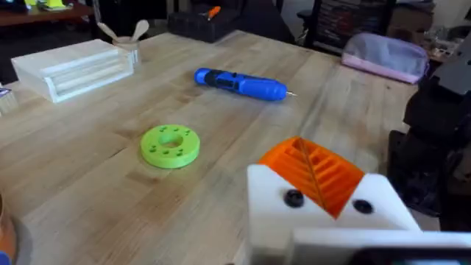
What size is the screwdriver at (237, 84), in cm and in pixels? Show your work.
Actual span: about 20.6 cm
Edges: (194, 76), (287, 93)
Span in the image = sqrt((287 - 194)^2 + (93 - 76)^2) = 95 px
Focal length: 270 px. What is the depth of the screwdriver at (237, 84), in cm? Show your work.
Distance = focal length * actual span / span in the image = 270 * 20.6 / 95 = 58.5 cm
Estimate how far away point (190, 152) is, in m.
0.40
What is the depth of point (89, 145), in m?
0.41
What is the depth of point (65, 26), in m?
3.19
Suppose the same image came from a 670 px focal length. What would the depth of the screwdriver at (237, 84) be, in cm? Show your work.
Distance = focal length * actual span / span in the image = 670 * 20.6 / 95 = 145.3 cm
